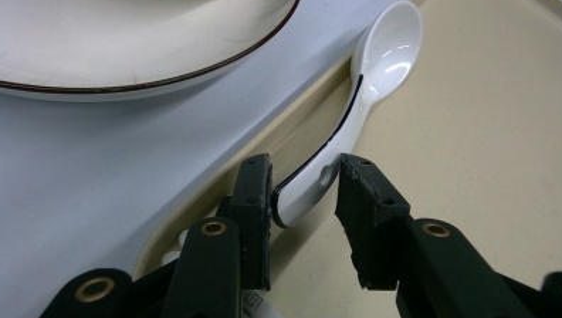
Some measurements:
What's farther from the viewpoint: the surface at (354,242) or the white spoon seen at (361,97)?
the white spoon seen at (361,97)
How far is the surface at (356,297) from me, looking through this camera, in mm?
118 mm
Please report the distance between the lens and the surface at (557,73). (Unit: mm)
236 mm
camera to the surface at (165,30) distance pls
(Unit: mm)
139 mm
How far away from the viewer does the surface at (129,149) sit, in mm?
122 mm
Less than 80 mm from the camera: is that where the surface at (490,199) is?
no
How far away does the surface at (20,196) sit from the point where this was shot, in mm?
105 mm
